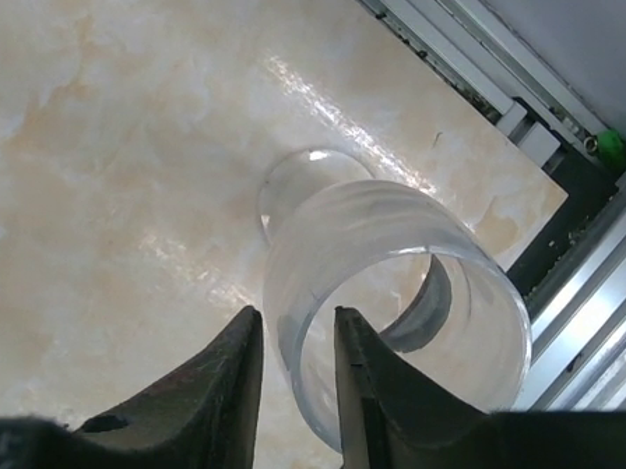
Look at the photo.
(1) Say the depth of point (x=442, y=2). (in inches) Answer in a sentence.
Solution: The estimated depth of point (x=442, y=2) from the camera is 12 inches.
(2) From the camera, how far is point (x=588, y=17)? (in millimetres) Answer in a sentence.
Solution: Point (x=588, y=17) is at a depth of 272 millimetres.
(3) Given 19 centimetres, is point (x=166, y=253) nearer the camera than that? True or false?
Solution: False.
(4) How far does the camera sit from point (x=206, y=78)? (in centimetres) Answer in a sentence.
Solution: Along the camera's viewing axis, point (x=206, y=78) is 28 centimetres out.
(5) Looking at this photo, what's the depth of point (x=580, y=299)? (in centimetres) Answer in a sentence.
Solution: In camera coordinates, point (x=580, y=299) has a depth of 34 centimetres.
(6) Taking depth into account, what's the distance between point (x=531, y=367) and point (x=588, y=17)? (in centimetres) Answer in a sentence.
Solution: Taking depth into account, point (x=531, y=367) and point (x=588, y=17) are 20 centimetres apart.
